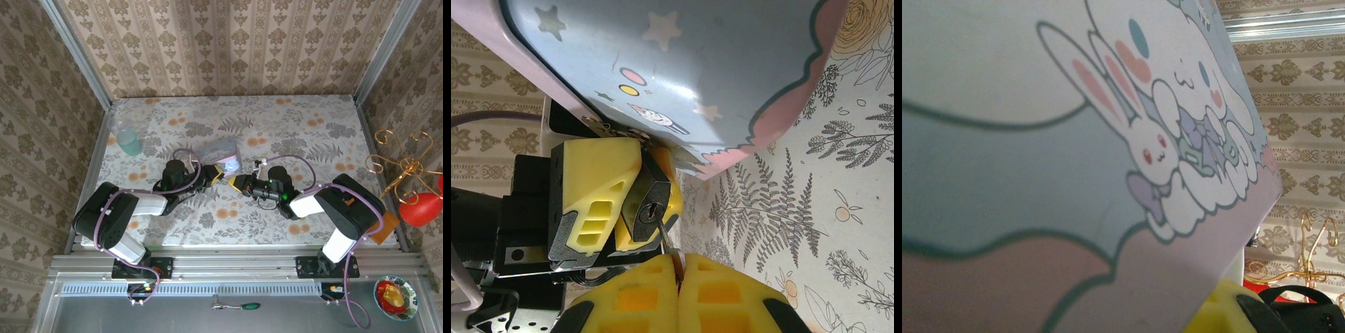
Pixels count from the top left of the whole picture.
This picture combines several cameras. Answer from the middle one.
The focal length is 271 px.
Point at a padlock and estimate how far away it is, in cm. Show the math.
Location: (647, 199)
Endpoints: (629, 191), (668, 203)
Span in the image = √((668 - 629)² + (203 - 191)²) = 41 px
Physical span ≈ 1.8 cm
Distance from the camera = focal length · physical span / span in the image = 271 · 1.8 / 41 = 11.9 cm
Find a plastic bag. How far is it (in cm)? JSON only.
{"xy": [692, 70], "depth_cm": 5.5}
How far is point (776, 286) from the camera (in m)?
0.194
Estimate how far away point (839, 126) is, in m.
0.146
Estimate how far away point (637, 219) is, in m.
0.121
